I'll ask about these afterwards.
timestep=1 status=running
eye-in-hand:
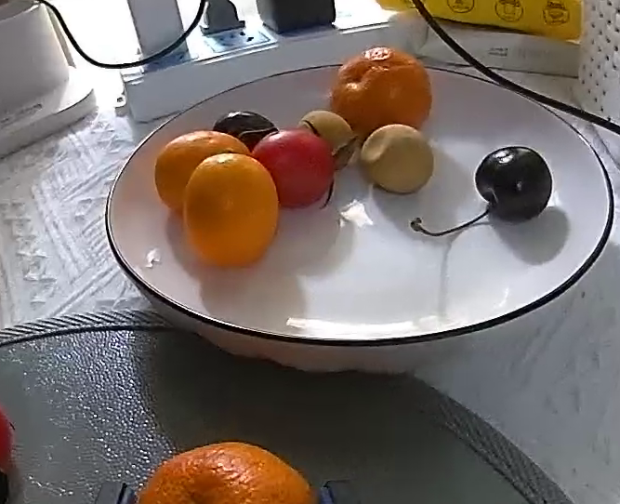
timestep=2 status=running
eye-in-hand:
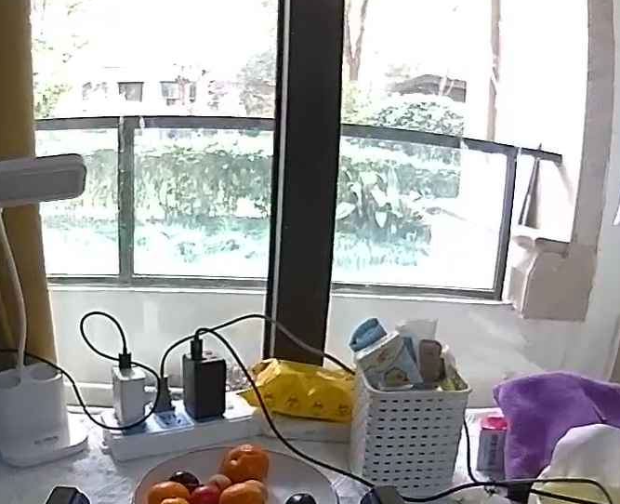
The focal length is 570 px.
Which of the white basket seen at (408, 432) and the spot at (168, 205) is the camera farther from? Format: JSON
{"answer": "spot at (168, 205)"}

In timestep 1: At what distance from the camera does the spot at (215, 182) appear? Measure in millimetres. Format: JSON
{"answer_mm": 179}

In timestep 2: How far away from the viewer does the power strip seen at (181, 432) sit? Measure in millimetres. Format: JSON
{"answer_mm": 574}

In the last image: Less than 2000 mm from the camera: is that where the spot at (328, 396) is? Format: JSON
{"answer": true}

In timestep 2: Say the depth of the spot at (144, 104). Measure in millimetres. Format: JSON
{"answer_mm": 1910}

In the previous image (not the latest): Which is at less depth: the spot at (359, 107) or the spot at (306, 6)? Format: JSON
{"answer": "spot at (359, 107)"}

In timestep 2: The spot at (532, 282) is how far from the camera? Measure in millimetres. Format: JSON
{"answer_mm": 2202}

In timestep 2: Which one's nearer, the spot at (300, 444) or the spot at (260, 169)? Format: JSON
{"answer": "spot at (300, 444)"}

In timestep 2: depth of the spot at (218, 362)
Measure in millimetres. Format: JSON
{"answer_mm": 602}

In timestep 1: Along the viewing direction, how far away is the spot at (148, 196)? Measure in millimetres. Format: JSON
{"answer_mm": 211}

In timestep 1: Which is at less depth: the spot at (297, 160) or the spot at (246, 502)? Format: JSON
{"answer": "spot at (246, 502)"}

